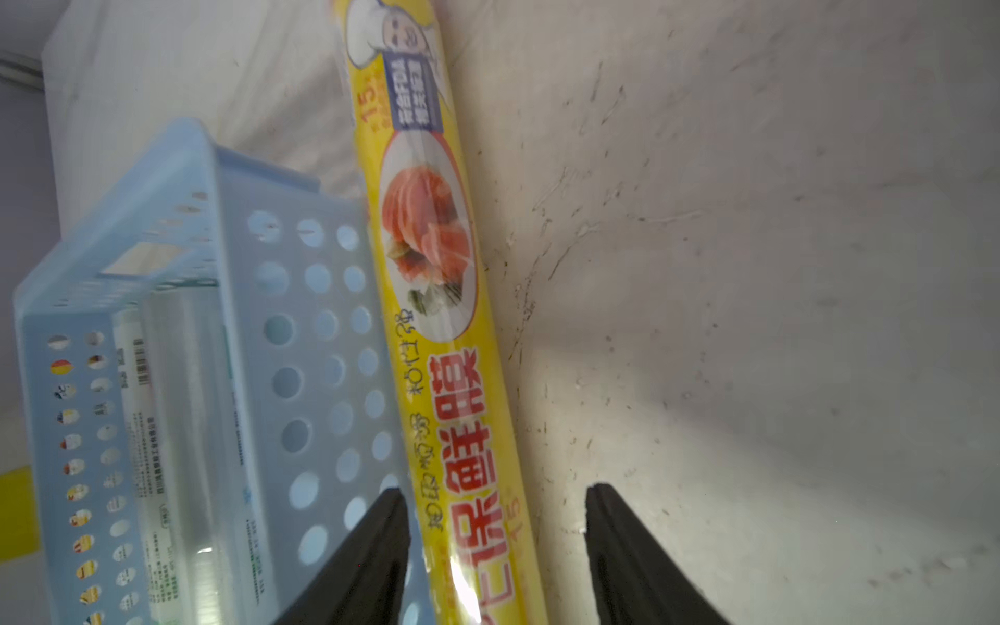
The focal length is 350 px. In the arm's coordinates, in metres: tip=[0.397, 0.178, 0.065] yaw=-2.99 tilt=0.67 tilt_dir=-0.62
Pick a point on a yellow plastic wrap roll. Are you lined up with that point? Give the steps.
Yellow plastic wrap roll: pixel (432, 285)
Going straight down, the gripper lands at: (557, 443)
Gap right in the picture ≈ -0.030 m
Gap up in the picture ≈ 0.057 m
Picture right, in the arm's axes = (cos(yaw), sin(yaw)) = (cos(-2.99), sin(-2.99)) = (-0.989, -0.151)
Picture up, in the arm's axes = (-sin(yaw), cos(yaw)) = (0.151, -0.989)
Move = gap right × picture right + gap up × picture up = -0.030 × (-0.989, -0.151) + 0.057 × (0.151, -0.989) = (0.038, -0.052) m
Target = tip + move = (0.397, 0.178) + (0.038, -0.052) = (0.435, 0.126) m
Length of the move = √(0.038² + (-0.052)²) = 0.064 m
Lined up (within 0.02 m)? 0.064 ≥ 0.02, so no
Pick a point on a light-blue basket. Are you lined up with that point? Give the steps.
Light-blue basket: pixel (230, 220)
Going straight down, the gripper lands at: (557, 443)
Gap right in the picture ≈ -0.062 m
Gap up in the picture ≈ 0.072 m
Picture right, in the arm's axes = (cos(yaw), sin(yaw)) = (cos(-2.99), sin(-2.99)) = (-0.989, -0.151)
Picture up, in the arm's axes = (-sin(yaw), cos(yaw)) = (0.151, -0.989)
Move = gap right × picture right + gap up × picture up = -0.062 × (-0.989, -0.151) + 0.072 × (0.151, -0.989) = (0.072, -0.062) m
Target = tip + move = (0.397, 0.178) + (0.072, -0.062) = (0.469, 0.116) m
Length of the move = √(0.072² + (-0.062)²) = 0.095 m
Lined up (within 0.02 m)? 0.095 ≥ 0.02, so no
